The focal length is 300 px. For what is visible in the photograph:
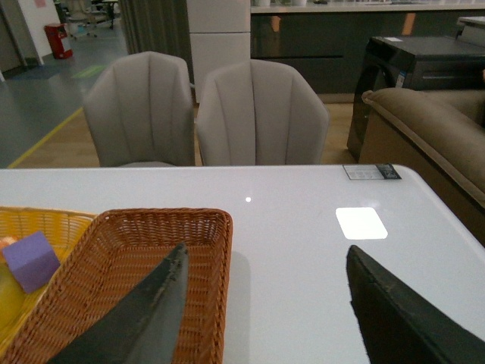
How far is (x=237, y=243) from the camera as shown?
1.812ft

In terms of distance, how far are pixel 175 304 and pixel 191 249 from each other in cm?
44.9

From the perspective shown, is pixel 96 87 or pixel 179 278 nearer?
pixel 179 278

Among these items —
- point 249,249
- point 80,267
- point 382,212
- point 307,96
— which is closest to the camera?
point 80,267

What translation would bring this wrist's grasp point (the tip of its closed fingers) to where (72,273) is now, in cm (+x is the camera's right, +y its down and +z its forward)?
(-25.1, 10.2, 32.6)

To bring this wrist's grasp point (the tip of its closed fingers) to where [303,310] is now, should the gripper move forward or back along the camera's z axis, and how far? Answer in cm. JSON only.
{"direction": "forward", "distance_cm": 35.0}

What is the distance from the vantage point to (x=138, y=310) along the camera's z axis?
7.0cm

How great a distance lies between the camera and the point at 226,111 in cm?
101.3

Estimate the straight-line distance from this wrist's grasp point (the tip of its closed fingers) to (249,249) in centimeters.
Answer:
45.0

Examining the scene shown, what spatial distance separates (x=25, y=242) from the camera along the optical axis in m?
0.462

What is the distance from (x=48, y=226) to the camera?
1.756 ft

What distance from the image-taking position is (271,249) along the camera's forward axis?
21.55 inches

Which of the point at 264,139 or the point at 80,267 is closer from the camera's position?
the point at 80,267

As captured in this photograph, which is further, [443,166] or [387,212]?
[443,166]

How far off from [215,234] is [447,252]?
1.440 ft

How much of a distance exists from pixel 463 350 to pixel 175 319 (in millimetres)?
68

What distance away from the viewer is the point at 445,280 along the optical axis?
0.510 m

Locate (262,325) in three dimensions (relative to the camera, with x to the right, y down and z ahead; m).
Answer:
(0.028, 0.199, 0.428)

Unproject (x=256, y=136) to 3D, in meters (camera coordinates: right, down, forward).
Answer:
(0.048, -0.174, 1.061)

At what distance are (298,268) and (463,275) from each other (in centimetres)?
28.9

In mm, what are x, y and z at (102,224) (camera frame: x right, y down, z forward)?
(-236, 66, 504)

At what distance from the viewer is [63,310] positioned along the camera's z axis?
0.398 meters

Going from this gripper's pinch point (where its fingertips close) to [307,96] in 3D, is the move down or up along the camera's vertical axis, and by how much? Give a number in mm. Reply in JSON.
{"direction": "up", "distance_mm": 318}

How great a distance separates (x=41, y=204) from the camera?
0.659 meters

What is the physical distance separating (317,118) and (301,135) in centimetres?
7.9

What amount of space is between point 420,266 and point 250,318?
1.071 ft

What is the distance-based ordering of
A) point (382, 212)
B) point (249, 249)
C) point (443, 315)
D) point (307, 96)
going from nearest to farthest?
point (443, 315), point (249, 249), point (382, 212), point (307, 96)
